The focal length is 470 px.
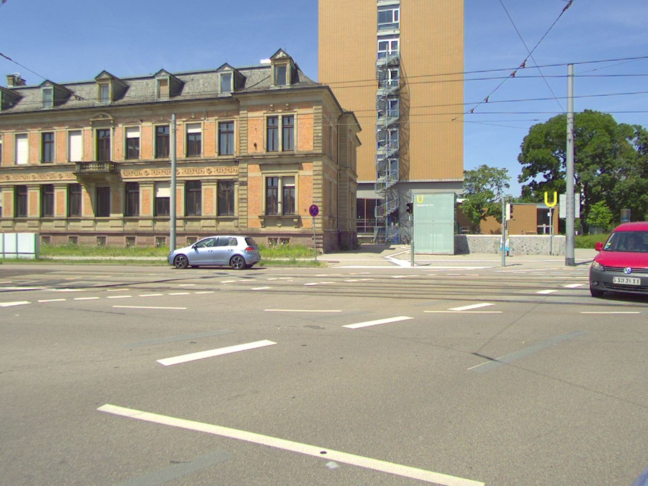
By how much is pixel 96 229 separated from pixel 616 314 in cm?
3539

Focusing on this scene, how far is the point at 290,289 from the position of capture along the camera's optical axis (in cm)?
1244

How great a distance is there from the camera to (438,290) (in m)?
12.4

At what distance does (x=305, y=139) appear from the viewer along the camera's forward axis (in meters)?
31.4

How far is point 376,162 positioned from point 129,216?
32582 millimetres

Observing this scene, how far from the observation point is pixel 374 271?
19.1 m

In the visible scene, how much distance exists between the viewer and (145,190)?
34502mm

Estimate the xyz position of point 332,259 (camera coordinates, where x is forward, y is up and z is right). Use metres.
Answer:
(26.22, -0.89, 0.43)

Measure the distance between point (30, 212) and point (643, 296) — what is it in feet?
132

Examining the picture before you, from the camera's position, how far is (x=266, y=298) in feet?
34.3

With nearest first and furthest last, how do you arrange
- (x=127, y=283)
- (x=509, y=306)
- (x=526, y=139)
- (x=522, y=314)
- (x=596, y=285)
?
(x=522, y=314)
(x=509, y=306)
(x=596, y=285)
(x=127, y=283)
(x=526, y=139)

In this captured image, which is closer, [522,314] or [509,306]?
[522,314]

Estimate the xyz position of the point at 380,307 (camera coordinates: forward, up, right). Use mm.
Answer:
(9263, -1209, 1099)

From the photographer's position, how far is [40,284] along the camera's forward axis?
44.9 ft

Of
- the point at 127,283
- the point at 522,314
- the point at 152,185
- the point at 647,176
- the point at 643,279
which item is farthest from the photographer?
the point at 647,176

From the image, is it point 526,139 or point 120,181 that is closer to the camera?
point 120,181

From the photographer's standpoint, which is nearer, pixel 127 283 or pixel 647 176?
pixel 127 283

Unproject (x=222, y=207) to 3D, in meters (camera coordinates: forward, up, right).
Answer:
(40.07, 2.98, -8.91)

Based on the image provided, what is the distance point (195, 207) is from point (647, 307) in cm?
2964

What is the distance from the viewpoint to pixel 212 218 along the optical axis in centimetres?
3348

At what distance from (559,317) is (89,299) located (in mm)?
9279

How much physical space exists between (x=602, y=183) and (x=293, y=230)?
68.7 metres

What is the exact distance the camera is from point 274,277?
1612 centimetres
